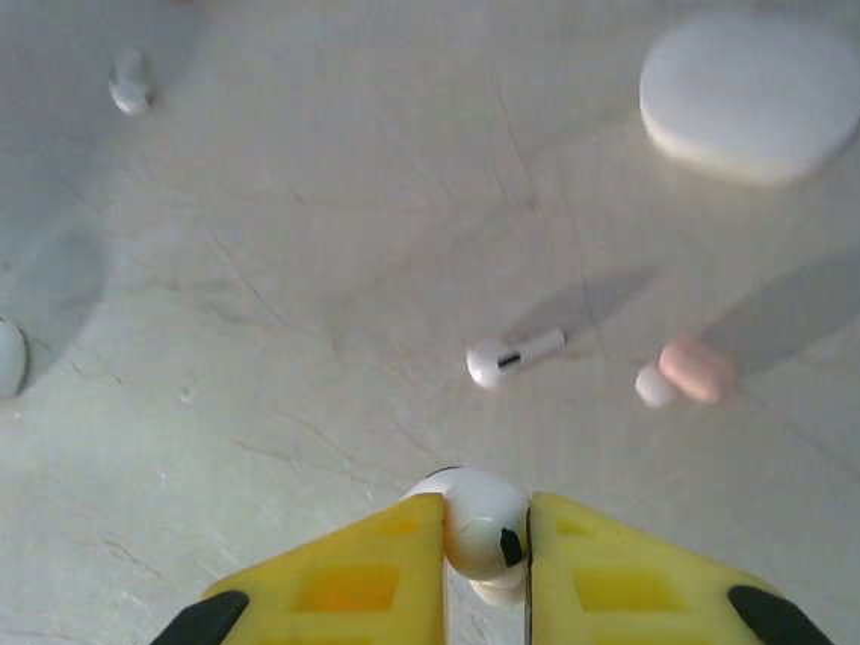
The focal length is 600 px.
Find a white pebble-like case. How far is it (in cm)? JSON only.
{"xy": [750, 97], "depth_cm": 16.1}
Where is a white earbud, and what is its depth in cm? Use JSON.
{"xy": [491, 358], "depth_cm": 18.9}
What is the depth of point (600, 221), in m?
0.196
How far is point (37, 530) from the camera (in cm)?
26.1
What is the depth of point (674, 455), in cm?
17.8
